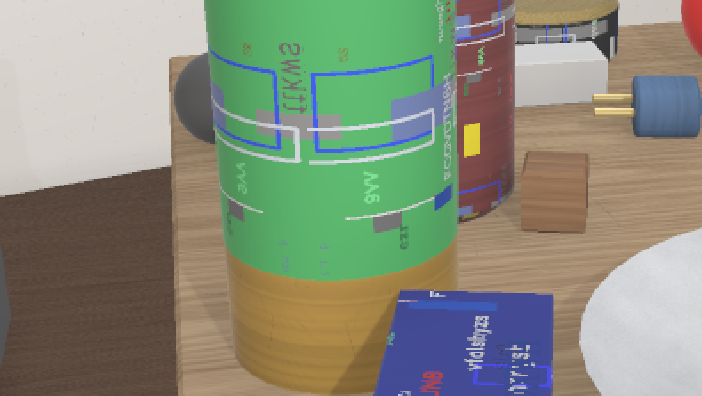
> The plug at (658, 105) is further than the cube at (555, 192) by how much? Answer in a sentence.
From the camera, the plug at (658, 105) is more distant than the cube at (555, 192) by 85 mm.
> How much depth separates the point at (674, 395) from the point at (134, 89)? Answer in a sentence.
The depth of the point at (134, 89) exceeds that of the point at (674, 395) by 2448 mm.
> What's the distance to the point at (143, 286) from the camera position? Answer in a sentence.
The estimated depth of the point at (143, 286) from the camera is 2432 mm.
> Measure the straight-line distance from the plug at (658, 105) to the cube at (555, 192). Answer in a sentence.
Measured in 3D, the distance from the plug at (658, 105) to the cube at (555, 192) is 111 mm.
